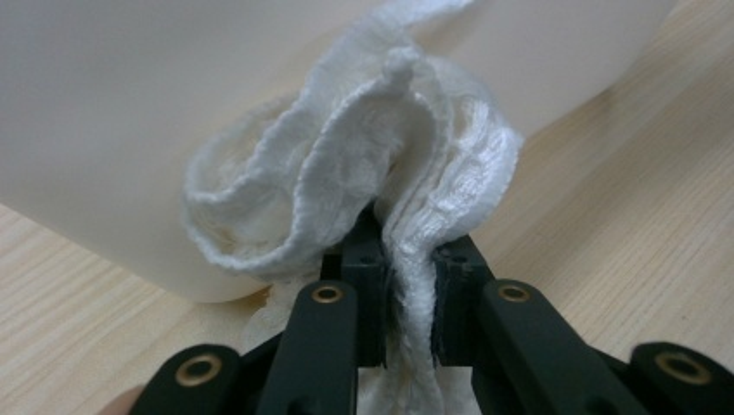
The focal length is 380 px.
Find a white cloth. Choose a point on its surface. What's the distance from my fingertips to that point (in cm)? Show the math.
Where the fingertips would meet: at (399, 232), depth ≈ 11.4 cm
White cloth: at (393, 135), depth ≈ 8.5 cm
Forward = object depth - fingertip depth = 8.5 - 11.4 = -2.9 cm
Right of the fingertips ≈ -0.4 cm
Down from the fingertips ≈ -2.4 cm
Total distance = √(forward² + right² + down²) = √((-2.9)² + (-0.4)² + (-2.4)²) = 3.8 cm
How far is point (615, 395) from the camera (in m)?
0.05
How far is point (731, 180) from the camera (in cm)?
16.3
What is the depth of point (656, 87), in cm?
19.5
